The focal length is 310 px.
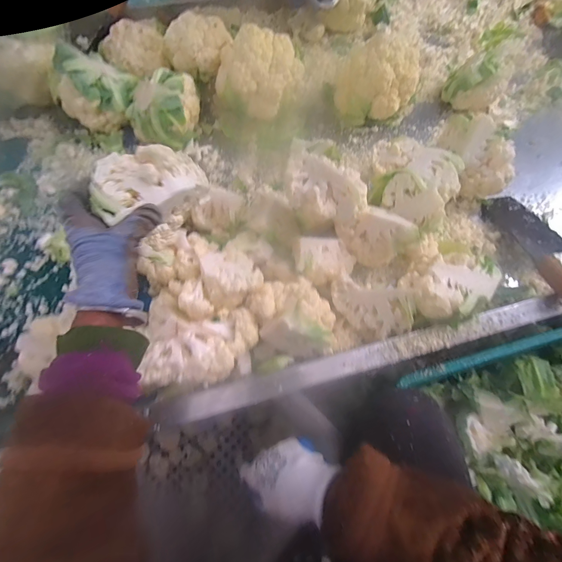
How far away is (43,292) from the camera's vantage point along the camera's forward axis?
53.3 centimetres

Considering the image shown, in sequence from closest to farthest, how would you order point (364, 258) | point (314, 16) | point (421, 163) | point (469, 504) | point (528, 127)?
point (469, 504), point (364, 258), point (421, 163), point (528, 127), point (314, 16)

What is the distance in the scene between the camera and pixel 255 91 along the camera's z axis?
644 mm

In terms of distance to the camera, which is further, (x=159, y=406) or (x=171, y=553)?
(x=171, y=553)

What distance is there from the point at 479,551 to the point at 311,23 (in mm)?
1120

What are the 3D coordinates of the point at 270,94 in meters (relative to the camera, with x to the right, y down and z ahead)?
(-0.023, -0.388, 0.652)

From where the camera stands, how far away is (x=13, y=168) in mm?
655

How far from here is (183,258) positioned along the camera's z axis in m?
0.502

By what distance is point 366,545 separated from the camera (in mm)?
290

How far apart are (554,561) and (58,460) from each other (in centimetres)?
39.6

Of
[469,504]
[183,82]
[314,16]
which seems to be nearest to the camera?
[469,504]

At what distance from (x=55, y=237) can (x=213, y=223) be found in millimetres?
300

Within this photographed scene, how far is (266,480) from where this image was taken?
0.365m

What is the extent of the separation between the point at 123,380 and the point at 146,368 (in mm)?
110

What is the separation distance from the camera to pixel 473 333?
45.6cm

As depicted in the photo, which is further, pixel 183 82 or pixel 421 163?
pixel 183 82

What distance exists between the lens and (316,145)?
2.117 feet

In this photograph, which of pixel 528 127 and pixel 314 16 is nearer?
pixel 528 127

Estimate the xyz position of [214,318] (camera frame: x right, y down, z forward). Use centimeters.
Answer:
(-9.8, 5.4, 45.8)

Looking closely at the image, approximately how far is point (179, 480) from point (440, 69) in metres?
1.196

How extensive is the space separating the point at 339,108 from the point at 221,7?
0.522 meters

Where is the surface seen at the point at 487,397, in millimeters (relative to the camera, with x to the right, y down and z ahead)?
(421, 238, 639)

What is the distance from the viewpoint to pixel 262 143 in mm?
697
